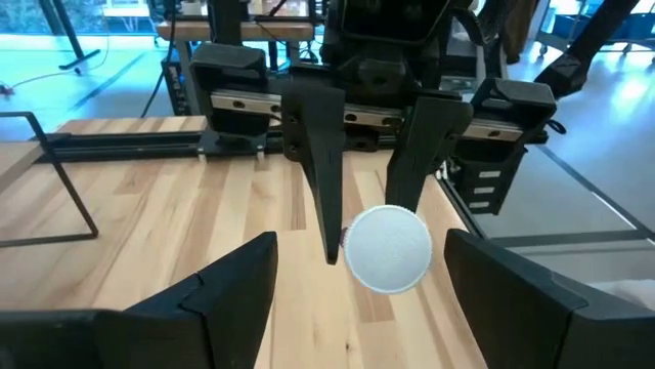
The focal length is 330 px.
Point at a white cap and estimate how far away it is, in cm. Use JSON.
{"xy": [387, 241], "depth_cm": 10.3}
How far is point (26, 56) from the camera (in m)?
3.619
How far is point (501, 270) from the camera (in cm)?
7.6
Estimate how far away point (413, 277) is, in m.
0.102
